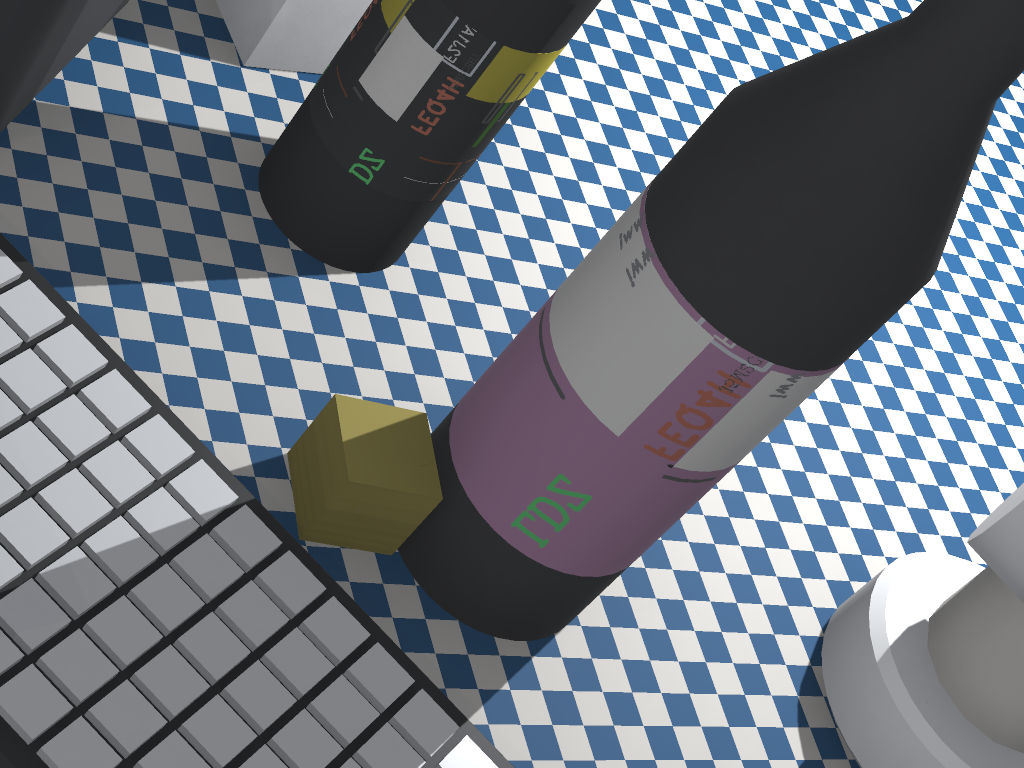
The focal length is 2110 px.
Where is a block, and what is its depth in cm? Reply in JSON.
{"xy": [363, 475], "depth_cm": 64.1}
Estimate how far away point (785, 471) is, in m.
0.81
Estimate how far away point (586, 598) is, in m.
0.67
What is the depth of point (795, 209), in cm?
55.3
